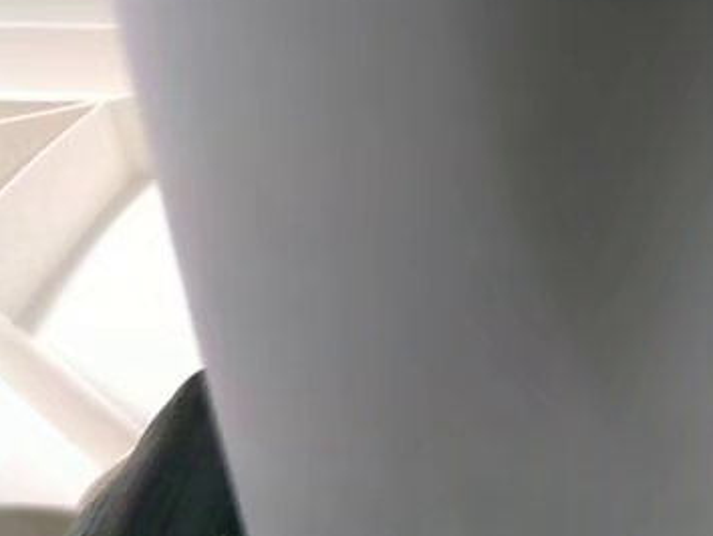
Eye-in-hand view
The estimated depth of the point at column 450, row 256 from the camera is 2 in.
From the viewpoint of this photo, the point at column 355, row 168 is 2 in away.
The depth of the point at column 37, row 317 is 9 in.
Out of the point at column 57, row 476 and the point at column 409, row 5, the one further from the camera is the point at column 57, row 476.
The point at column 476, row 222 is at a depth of 2 in.
